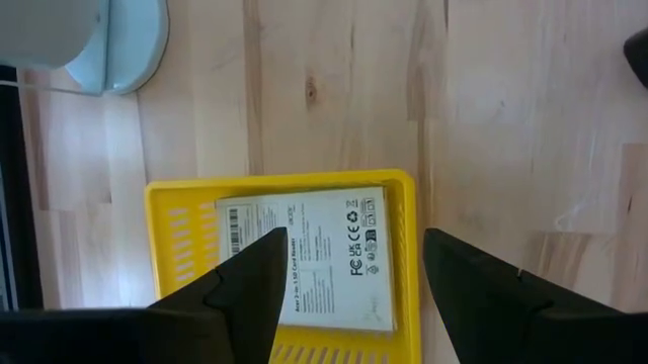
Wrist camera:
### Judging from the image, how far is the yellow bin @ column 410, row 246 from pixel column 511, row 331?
Close to 98 mm.

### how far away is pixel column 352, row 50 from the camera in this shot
204 mm from the camera.

